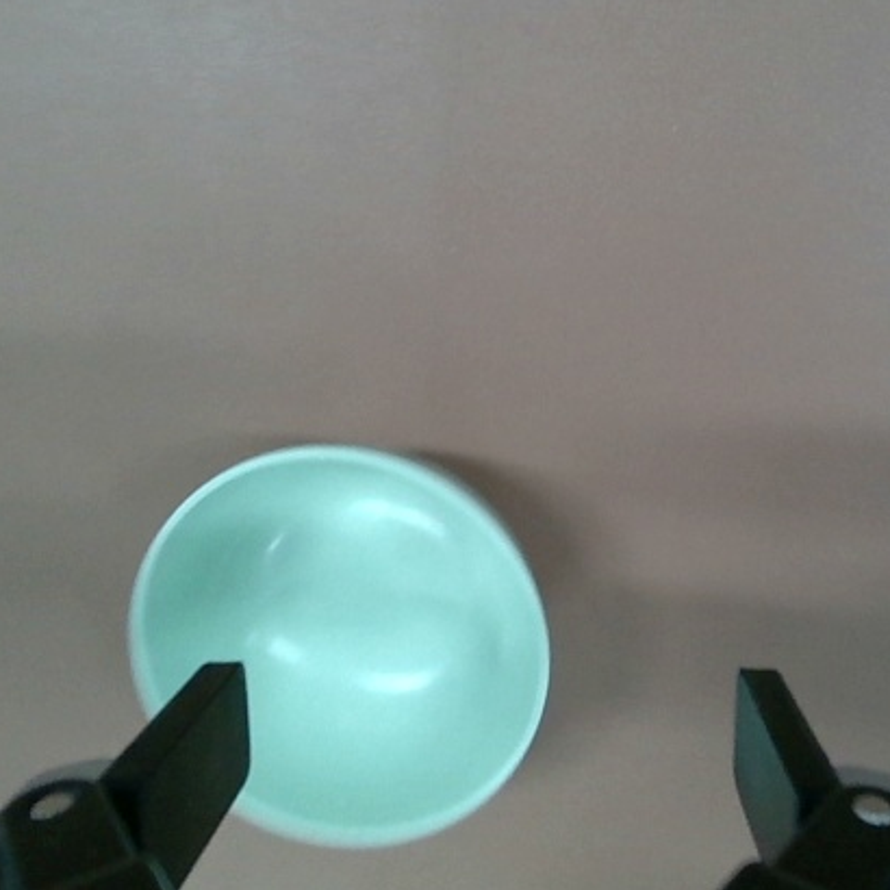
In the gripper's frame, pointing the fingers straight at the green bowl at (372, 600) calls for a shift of 5.6 cm left and 4.0 cm down.
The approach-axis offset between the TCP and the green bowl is 14.8 cm.
